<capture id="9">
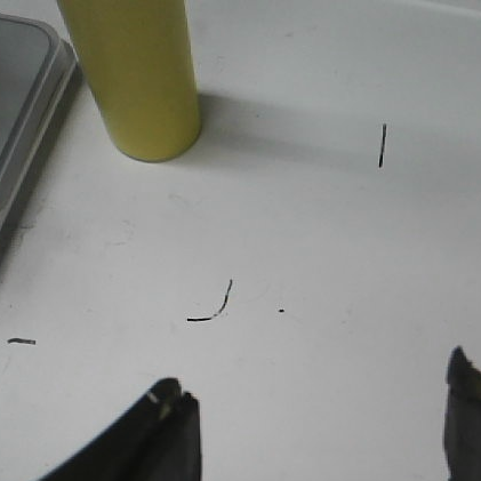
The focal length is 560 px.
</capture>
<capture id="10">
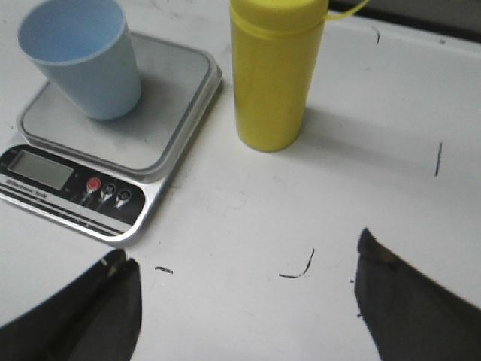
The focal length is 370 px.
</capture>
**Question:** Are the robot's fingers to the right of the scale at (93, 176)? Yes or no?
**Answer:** yes

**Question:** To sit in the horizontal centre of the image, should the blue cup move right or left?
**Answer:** right

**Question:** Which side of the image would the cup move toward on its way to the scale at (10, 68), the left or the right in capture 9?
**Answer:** left

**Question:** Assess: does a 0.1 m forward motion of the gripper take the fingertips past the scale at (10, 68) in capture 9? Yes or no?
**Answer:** no

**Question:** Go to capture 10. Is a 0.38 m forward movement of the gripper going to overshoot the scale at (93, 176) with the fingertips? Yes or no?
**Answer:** yes

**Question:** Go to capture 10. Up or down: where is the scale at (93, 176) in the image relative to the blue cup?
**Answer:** down

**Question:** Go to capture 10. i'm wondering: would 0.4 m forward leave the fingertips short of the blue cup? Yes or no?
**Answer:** no

